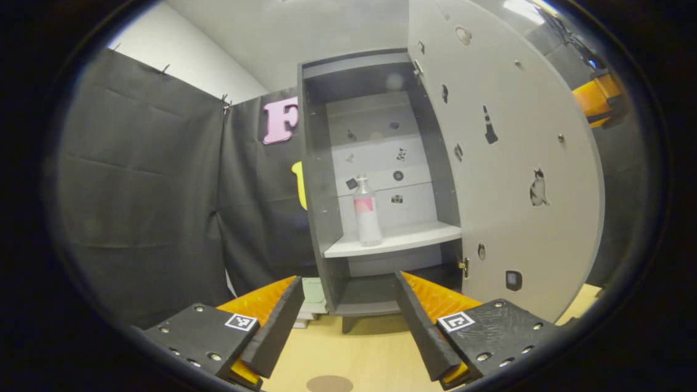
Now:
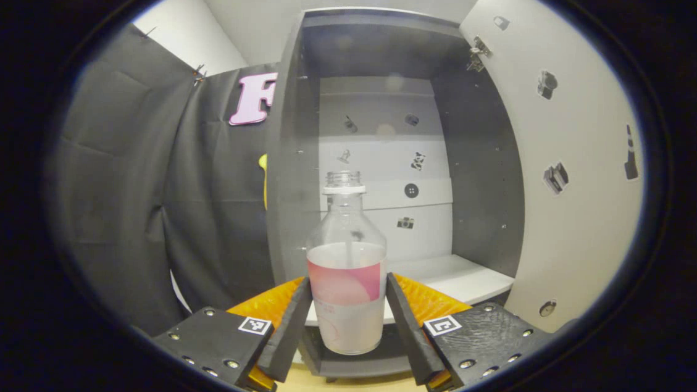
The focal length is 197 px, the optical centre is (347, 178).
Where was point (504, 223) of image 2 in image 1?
[452, 189]
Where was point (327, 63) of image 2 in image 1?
[327, 94]
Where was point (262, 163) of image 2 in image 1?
[295, 170]
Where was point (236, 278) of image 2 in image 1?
[281, 260]
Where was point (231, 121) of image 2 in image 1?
[265, 141]
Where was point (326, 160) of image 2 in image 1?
[337, 162]
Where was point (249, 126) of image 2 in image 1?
[280, 143]
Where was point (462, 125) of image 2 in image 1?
[425, 124]
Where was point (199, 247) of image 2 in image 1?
[250, 239]
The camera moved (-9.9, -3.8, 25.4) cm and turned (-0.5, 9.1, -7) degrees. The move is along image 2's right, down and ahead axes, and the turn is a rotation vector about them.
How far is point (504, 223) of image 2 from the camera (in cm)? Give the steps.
Match in image 1: (452, 189)
Lens distortion: too large to triangulate
Estimated depth ~ 28.3 cm
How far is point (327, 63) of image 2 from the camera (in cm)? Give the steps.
Match in image 1: (327, 94)
Lens distortion: too large to triangulate
Estimated depth ~ 49.3 cm
